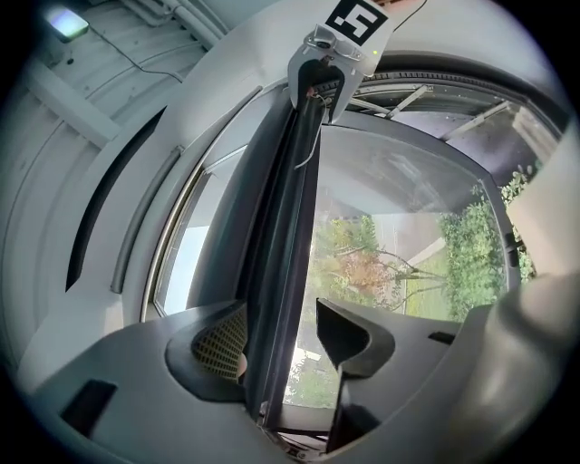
Question: depth from camera for the bar at (281, 272)
No need to be exact.
Answer: 13 cm

Question: depth from camera for point (236, 111)
No need to be exact.
Answer: 23 cm

Question: depth from camera for point (287, 213)
No need to be exact.
Answer: 14 cm

Question: depth from camera for point (217, 318)
No need to be exact.
Answer: 7 cm

Question: depth from camera for point (236, 332)
No need to be exact.
Answer: 9 cm

